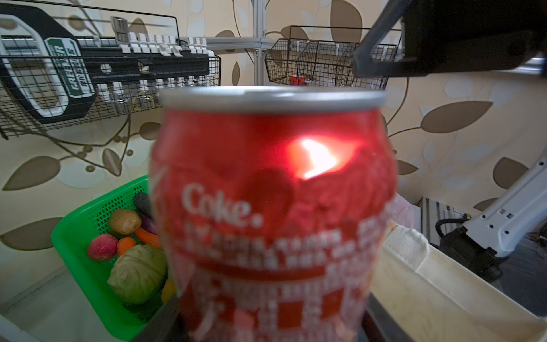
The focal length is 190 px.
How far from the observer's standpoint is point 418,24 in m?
0.130

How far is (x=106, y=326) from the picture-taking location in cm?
28.5

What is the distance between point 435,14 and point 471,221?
0.392 m

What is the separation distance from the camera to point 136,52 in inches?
12.69

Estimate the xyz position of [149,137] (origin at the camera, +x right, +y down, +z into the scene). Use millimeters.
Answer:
(-353, -90, 546)

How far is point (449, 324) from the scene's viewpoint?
0.185 m

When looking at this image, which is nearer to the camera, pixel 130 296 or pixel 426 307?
pixel 426 307

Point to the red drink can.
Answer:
[272,213]

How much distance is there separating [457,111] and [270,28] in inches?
26.10

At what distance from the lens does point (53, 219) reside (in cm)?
42.4

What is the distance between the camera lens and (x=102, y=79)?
30.3cm

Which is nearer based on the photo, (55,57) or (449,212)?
(55,57)

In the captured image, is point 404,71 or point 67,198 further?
point 67,198

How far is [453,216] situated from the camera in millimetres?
617

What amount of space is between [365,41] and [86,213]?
633 mm

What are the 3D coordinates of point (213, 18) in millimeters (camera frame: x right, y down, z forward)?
(-184, -438, 585)

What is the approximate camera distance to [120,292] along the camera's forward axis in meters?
0.341

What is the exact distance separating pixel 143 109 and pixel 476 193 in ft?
3.077
